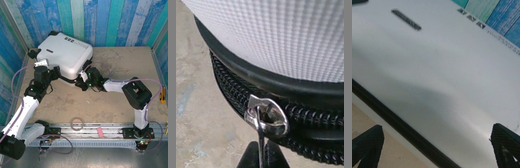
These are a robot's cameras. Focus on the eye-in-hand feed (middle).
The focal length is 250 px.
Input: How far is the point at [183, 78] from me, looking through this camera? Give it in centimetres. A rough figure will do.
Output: approx. 25 centimetres
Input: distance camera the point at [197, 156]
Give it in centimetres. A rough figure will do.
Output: approx. 20 centimetres
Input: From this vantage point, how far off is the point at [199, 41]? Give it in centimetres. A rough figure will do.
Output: approx. 27 centimetres
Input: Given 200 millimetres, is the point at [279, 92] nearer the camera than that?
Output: yes
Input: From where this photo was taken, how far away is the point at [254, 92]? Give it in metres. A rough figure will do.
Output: approx. 0.08 metres
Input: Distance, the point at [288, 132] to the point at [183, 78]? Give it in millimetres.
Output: approx. 195 millimetres
